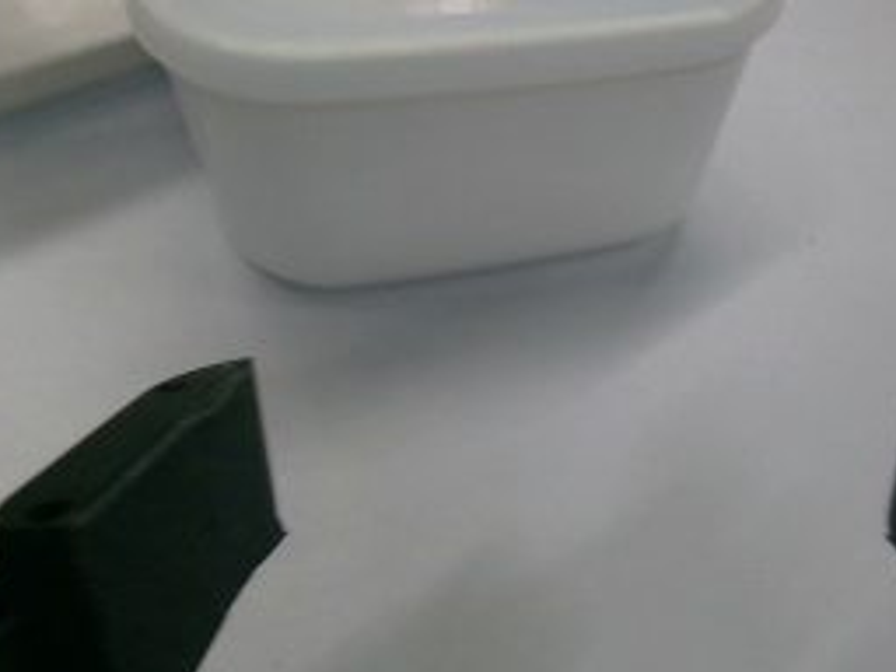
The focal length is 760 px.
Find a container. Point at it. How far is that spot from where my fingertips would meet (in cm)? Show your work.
Where the fingertips would meet: at (600, 433), depth ≈ 11.2 cm
Container: at (435, 134), depth ≈ 14.2 cm
Forward = object depth − fingertip depth = 14.2 − 11.2 = 3.0 cm
Right of the fingertips ≈ -2.8 cm
Down from the fingertips ≈ -5.5 cm
Straight-line distance = √(forward² + right² + down²) = √(3.0² + (-2.8)² + (-5.5)²) = 6.9 cm
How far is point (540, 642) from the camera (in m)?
0.135
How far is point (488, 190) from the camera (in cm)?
15.8
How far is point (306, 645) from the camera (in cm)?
13.1
